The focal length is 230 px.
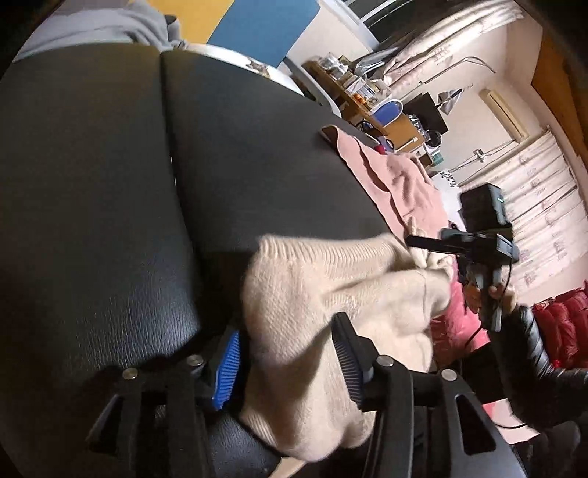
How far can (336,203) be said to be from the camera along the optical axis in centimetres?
29.4

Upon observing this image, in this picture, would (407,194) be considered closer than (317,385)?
No

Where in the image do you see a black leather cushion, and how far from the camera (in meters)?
[110,184], 0.112 meters

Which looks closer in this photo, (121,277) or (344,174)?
(121,277)

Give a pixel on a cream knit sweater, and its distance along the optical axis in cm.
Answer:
[323, 294], 13.2 cm

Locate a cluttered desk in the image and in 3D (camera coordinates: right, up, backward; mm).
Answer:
[368, 99], at (525, 1050, -1198)

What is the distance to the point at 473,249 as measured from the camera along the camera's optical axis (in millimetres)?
177

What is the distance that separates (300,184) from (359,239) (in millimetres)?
109

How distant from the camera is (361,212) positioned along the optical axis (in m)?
0.338

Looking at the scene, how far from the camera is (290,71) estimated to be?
2.613 feet

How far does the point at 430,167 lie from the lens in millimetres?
2451

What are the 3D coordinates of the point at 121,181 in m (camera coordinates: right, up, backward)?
(-0.119, 0.051, -0.119)

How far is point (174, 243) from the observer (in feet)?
0.433

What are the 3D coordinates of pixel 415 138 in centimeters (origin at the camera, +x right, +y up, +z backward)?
(126.6, 117.8, -180.7)

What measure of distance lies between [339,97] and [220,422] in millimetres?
1478

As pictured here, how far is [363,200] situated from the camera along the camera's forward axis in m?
0.367

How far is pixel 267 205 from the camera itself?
0.671 feet

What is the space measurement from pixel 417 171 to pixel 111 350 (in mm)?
736

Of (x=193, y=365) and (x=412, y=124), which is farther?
(x=412, y=124)

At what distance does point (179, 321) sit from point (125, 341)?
0.036 meters
